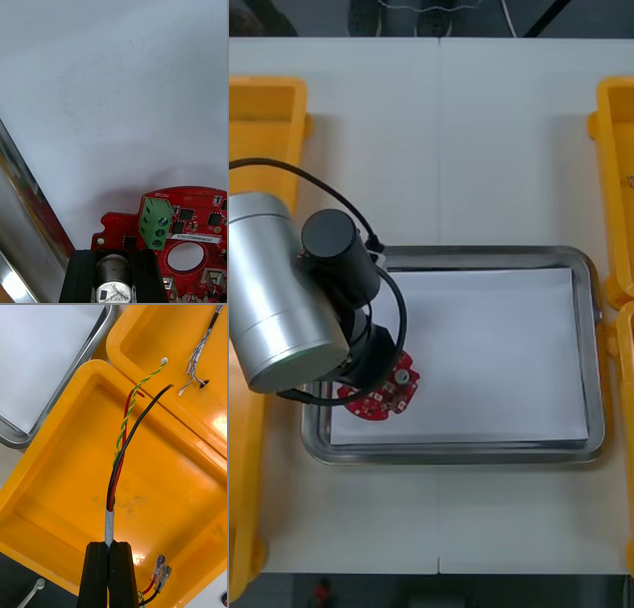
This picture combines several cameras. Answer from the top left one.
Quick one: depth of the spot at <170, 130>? 0.116 m or so.
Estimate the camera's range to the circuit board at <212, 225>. Its depth is about 0.108 m.
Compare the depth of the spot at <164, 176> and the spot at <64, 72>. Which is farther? Looks like the spot at <164, 176>.
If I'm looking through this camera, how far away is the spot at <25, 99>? It's 0.105 m away.
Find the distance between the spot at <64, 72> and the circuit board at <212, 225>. approx 0.100 m
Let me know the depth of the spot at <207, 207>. Estimated at 0.105 m.
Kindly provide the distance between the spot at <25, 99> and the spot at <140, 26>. Looks like 0.061 m.
